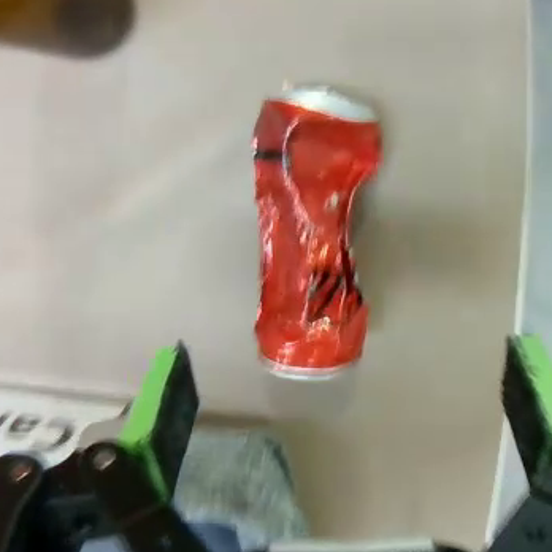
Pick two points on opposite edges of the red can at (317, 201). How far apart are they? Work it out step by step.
Real span ≈ 13.0 cm
Edges: (317, 88), (317, 376)
Apparent span = 376 − 88 = 288 px
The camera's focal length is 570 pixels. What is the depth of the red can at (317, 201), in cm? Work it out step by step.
Distance = focal length × real span / apparent span = 570 × 13.0 / 288 = 25.7 cm
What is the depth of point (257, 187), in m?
0.259
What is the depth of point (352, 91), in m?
0.285
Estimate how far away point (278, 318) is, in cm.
25.7
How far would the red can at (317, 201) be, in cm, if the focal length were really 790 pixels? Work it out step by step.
Distance = focal length × real span / apparent span = 790 × 13.0 / 288 = 35.7 cm
